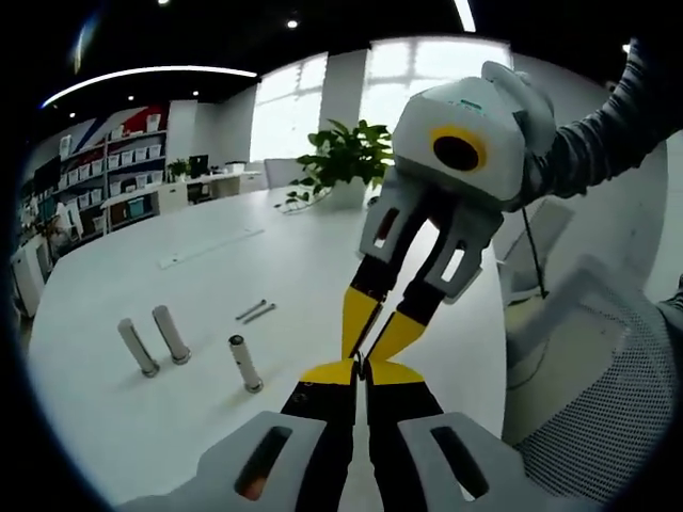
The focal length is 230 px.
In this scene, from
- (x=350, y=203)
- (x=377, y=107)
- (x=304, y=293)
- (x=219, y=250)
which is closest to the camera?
(x=304, y=293)

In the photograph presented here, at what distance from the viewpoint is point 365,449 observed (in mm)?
132

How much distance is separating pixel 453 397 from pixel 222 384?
224mm

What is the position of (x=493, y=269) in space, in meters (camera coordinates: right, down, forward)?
(0.327, 0.018, 0.466)

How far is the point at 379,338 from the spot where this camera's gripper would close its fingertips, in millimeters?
21

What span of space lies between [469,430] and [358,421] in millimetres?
138

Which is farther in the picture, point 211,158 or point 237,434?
point 211,158

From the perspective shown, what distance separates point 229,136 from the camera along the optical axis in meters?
3.938

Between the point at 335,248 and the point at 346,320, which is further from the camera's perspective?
the point at 335,248

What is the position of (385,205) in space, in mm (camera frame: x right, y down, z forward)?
(19, -35, 138)

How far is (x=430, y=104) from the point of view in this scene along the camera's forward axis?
7.5 cm

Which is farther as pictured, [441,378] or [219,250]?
[219,250]

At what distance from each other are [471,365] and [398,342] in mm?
157

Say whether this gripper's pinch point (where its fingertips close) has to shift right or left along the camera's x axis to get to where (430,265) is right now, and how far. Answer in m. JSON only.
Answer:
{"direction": "right", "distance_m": 0.041}

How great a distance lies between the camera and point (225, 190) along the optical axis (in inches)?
112.50

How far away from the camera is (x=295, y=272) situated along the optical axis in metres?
0.380

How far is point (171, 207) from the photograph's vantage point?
1.916 meters

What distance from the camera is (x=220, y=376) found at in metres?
0.175

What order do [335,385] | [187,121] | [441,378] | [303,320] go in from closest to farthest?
[335,385]
[441,378]
[303,320]
[187,121]

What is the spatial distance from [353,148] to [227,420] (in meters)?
0.858

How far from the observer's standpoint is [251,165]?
3.730m

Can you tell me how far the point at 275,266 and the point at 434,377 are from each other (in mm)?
318

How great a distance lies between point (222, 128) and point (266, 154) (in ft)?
6.617

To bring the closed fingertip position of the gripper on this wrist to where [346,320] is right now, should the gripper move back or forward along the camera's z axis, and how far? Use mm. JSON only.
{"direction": "forward", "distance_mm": 19}

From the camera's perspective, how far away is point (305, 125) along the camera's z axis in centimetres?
294.9

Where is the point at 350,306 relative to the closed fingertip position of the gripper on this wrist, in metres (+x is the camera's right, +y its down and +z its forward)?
(-0.007, -0.032, 0.019)

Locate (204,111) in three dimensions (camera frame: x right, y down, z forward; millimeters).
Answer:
(-3553, -3529, 3530)
